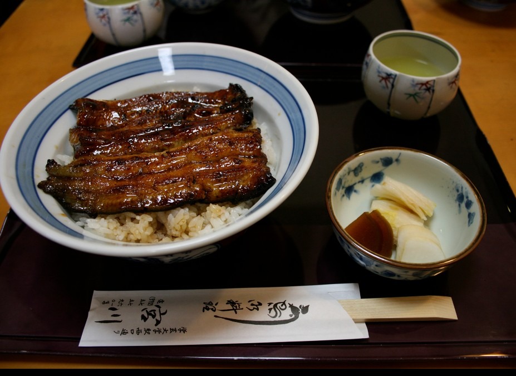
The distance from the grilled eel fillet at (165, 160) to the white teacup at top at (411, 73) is 23.1 centimeters.
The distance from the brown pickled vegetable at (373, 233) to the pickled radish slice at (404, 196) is 4.2 centimeters.
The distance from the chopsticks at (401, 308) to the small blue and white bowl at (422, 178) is 10.6 centimeters.
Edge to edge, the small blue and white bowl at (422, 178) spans 11.4 centimeters.
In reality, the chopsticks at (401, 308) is 1.4 centimeters wide.
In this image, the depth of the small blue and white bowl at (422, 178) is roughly 35.1 centimeters.
